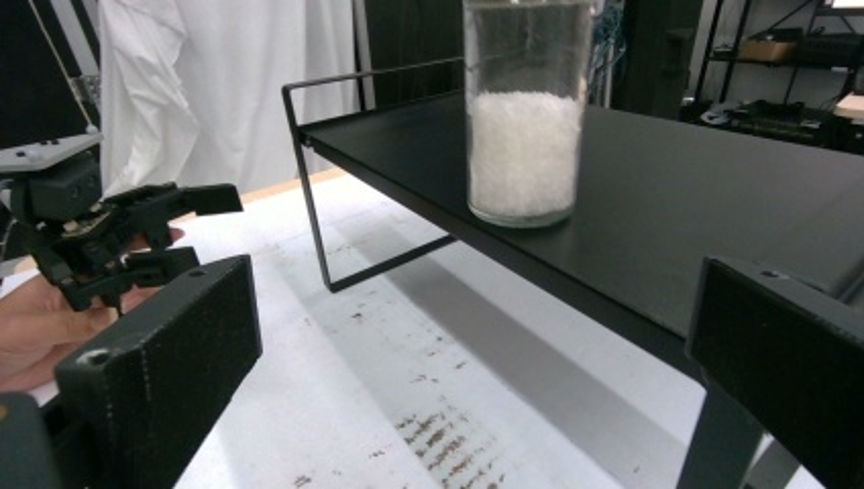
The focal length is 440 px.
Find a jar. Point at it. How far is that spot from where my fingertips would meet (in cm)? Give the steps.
Where the fingertips would meet: pixel (466, 269), depth ≈ 11.2 cm
Jar: pixel (526, 35), depth ≈ 14.7 cm
Ahead = object depth - fingertip depth = 14.7 - 11.2 = 3.5 cm
Right of the fingertips ≈ 2.3 cm
Down from the fingertips ≈ -7.6 cm
Total distance = sqrt(ahead^2 + right^2 + down^2) = sqrt(3.5^2 + 2.3^2 + (-7.6)^2) = 8.7 cm
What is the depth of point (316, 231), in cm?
37.7
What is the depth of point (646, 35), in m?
2.065
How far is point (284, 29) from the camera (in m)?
1.747
